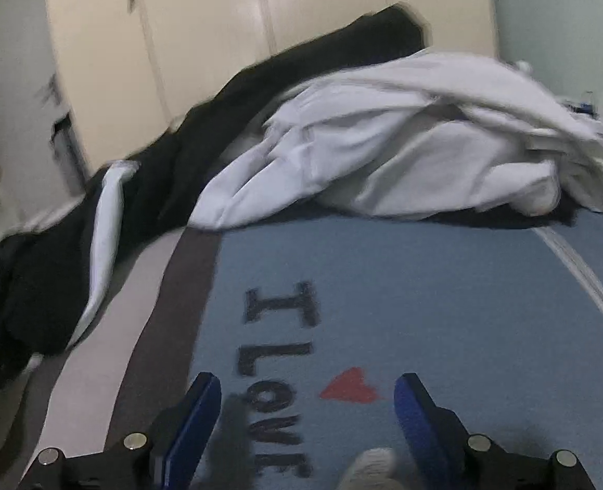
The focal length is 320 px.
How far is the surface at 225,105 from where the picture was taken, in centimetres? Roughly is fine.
Approx. 25 cm.
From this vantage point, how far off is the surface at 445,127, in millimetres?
Approx. 199 mm.
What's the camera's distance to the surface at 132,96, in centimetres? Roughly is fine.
Approx. 97 cm.
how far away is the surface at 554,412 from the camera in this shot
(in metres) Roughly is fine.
Approx. 0.09 m.
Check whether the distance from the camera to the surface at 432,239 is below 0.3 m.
Yes.
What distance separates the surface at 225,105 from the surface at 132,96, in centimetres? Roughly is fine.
Approx. 101 cm.
